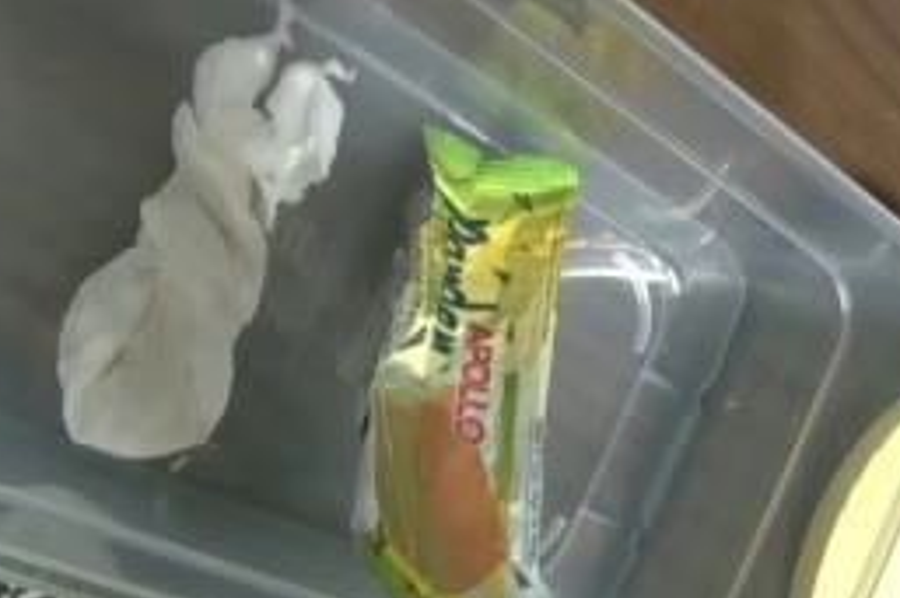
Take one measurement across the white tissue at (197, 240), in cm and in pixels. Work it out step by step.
True size ≈ 10.1 cm
Endpoints: (107, 449), (287, 36)
Apparent size = sqrt((287 - 107)^2 + (449 - 36)^2) = 451 px
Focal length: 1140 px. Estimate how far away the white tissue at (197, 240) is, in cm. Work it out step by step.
Depth = focal length * true size / apparent size = 1140 * 10.1 / 451 = 25.5 cm
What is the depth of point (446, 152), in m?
0.29
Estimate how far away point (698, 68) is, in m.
0.23
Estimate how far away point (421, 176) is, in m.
0.30
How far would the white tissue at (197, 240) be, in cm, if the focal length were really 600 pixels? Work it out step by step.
Depth = focal length * true size / apparent size = 600 * 10.1 / 451 = 13.4 cm
